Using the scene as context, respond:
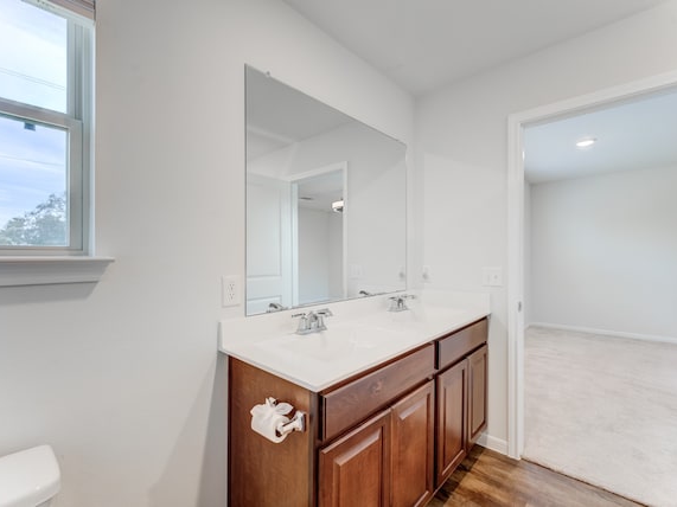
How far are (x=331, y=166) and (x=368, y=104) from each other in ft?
1.73

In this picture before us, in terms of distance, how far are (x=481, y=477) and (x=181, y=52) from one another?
251cm

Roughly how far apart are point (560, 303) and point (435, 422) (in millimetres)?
4864

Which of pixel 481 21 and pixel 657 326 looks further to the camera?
pixel 657 326

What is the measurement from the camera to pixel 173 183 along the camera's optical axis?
3.94 ft

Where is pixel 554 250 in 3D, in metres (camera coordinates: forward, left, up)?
(5.20, -3.64, 0.05)

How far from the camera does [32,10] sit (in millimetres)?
1000

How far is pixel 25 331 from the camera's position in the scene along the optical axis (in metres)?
0.92

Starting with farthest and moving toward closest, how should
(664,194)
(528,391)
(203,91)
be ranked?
(664,194), (528,391), (203,91)

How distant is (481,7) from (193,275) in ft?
6.05

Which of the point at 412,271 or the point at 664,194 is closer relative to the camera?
the point at 412,271

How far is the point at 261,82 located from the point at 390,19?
0.79 metres

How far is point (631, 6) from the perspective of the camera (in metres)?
1.50

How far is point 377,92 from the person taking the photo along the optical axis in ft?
6.91

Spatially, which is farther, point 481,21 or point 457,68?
point 457,68

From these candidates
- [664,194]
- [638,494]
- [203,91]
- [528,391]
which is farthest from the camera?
[664,194]

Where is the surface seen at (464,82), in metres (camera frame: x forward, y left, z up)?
(2.18, -0.88, 1.19)

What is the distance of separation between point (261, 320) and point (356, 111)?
136 centimetres

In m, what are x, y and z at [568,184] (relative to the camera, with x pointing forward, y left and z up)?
(5.04, -3.76, 1.13)

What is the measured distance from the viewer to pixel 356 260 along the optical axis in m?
2.01

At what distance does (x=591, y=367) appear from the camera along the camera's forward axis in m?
3.37

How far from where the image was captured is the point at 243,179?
55.1 inches

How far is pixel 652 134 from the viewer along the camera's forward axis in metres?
3.13
